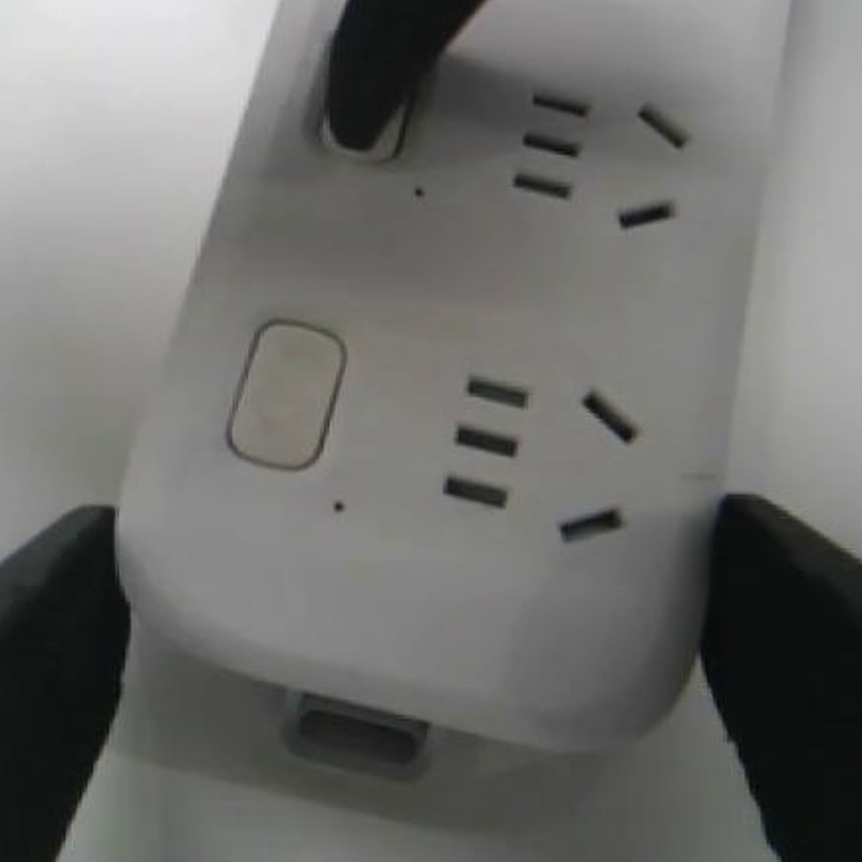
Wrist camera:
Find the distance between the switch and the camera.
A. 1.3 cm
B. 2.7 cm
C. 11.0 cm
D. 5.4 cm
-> C. 11.0 cm
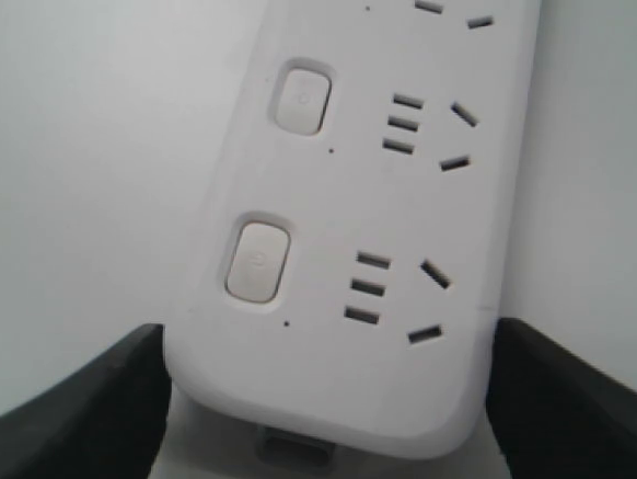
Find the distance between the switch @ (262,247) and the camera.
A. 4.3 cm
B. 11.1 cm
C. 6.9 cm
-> B. 11.1 cm
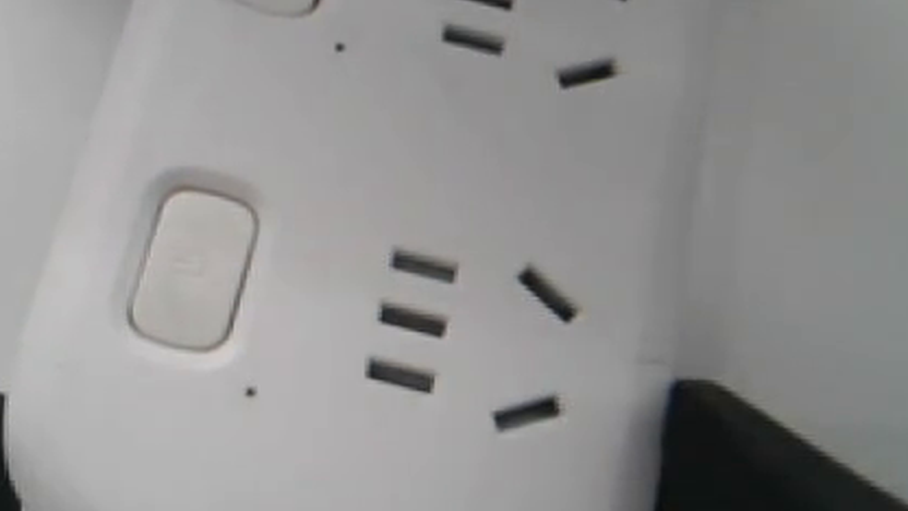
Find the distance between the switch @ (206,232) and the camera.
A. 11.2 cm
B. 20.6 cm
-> A. 11.2 cm
